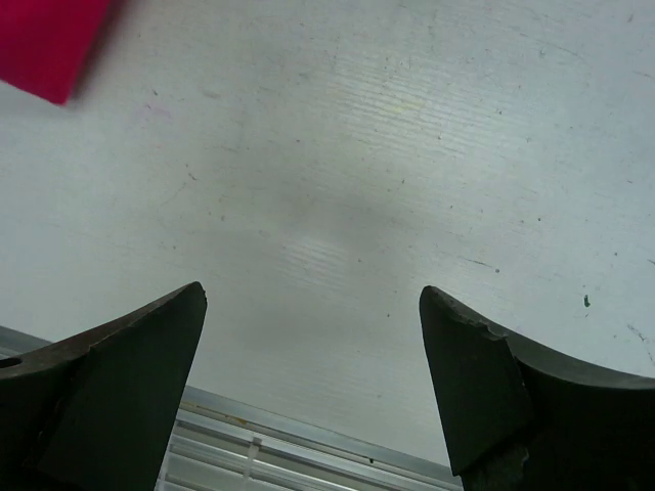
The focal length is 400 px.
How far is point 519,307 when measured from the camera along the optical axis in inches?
10.47

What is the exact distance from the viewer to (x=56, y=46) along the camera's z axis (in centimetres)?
23.0

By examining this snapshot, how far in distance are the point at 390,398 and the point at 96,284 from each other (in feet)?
0.752

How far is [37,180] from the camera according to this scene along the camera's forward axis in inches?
10.84

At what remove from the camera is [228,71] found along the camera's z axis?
247 mm

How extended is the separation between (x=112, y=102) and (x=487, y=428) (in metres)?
0.279

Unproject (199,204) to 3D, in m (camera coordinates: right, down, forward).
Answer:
(-0.086, -0.032, 0.269)

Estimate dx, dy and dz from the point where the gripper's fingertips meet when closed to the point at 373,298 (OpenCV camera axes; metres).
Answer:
(0.037, 0.015, 0.124)

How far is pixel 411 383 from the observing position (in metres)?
0.286

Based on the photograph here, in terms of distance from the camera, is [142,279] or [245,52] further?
[142,279]

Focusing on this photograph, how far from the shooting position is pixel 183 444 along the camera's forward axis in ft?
1.056

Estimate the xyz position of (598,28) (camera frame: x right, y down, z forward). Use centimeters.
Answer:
(15.2, -12.6, 22.4)

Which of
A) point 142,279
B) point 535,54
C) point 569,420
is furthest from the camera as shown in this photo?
point 142,279

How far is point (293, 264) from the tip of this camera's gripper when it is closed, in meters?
0.125

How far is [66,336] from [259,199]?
7.38 inches

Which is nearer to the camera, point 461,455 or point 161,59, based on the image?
point 461,455

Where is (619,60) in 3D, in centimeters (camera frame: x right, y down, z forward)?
(16.7, -10.9, 22.6)

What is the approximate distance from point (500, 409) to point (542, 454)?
0.015m

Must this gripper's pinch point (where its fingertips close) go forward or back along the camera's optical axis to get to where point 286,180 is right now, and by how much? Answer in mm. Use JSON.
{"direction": "forward", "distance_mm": 110}

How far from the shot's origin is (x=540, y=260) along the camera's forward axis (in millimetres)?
257

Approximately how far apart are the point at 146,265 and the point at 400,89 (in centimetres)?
20.7

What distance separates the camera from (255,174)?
260 mm

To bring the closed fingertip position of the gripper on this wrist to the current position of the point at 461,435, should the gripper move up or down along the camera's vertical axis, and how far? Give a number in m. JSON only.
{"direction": "down", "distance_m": 0.033}

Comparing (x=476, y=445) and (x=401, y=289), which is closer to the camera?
(x=476, y=445)

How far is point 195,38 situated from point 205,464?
1.038ft

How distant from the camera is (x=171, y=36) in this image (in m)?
0.245

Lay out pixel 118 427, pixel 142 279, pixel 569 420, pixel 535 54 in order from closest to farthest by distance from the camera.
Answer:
pixel 569 420 → pixel 118 427 → pixel 535 54 → pixel 142 279
